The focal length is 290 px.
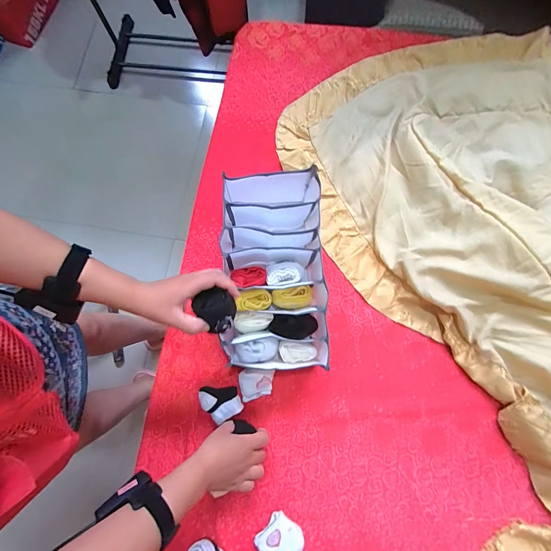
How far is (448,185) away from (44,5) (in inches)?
72.92

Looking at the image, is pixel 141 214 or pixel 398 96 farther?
pixel 141 214

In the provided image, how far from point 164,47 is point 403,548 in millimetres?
1857

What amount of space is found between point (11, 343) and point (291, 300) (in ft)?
1.485

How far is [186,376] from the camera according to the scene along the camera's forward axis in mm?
584

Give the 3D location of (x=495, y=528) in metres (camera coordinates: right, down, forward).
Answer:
(0.398, 0.456, 0.531)

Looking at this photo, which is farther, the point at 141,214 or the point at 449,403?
the point at 141,214

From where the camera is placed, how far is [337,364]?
0.591 m

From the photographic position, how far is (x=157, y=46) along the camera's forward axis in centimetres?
132.5

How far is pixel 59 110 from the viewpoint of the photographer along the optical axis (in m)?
1.332

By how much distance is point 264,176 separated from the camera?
54.6 centimetres

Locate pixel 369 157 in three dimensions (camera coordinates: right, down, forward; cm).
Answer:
(20.5, -25.8, 64.1)

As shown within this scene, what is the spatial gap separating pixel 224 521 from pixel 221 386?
0.776ft

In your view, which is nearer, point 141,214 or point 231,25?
point 231,25

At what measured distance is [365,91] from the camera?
2.282ft

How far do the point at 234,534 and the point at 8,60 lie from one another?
76.52 inches

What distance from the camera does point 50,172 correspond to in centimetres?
149.6

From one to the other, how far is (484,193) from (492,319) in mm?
239

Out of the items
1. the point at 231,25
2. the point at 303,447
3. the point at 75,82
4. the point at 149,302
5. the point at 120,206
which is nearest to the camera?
the point at 149,302

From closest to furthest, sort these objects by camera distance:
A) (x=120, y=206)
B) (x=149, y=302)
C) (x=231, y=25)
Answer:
(x=149, y=302) < (x=231, y=25) < (x=120, y=206)

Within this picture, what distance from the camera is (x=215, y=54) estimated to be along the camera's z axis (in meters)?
1.285

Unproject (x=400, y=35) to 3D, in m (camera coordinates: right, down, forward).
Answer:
(0.314, -0.600, 0.737)

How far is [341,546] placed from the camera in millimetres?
531
